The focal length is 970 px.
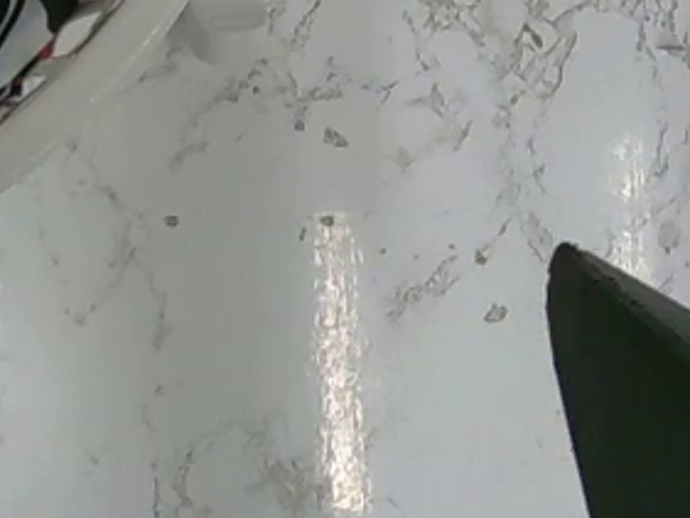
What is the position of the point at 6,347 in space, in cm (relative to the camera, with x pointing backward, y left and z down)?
(-35.9, 12.7, 3.3)

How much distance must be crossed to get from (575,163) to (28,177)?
234 millimetres

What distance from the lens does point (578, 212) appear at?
0.43 m

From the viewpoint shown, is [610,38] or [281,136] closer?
[281,136]

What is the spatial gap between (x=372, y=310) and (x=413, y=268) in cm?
2.5

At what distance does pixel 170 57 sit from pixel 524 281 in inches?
7.07

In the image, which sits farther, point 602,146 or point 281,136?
point 602,146

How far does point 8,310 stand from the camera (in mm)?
358

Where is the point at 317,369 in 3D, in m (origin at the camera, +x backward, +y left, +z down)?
(-0.400, 0.012, 0.044)

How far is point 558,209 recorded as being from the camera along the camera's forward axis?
43.0 cm

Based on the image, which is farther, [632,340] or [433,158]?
[433,158]

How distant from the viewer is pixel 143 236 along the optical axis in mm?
372

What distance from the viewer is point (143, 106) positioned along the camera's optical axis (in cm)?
36.7

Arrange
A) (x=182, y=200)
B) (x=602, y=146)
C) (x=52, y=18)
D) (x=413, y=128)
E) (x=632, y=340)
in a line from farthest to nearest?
(x=602, y=146)
(x=413, y=128)
(x=182, y=200)
(x=52, y=18)
(x=632, y=340)

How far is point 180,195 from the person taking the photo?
375 mm

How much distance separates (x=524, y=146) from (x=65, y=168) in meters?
0.20

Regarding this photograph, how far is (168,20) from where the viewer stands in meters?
0.21

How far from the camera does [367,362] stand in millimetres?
407

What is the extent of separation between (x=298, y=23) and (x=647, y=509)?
299 mm

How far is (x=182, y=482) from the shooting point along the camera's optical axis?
0.39m

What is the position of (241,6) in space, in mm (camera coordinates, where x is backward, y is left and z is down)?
(-372, 41, -100)

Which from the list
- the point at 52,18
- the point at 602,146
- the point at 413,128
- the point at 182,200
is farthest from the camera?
the point at 602,146

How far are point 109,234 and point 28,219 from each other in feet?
0.10
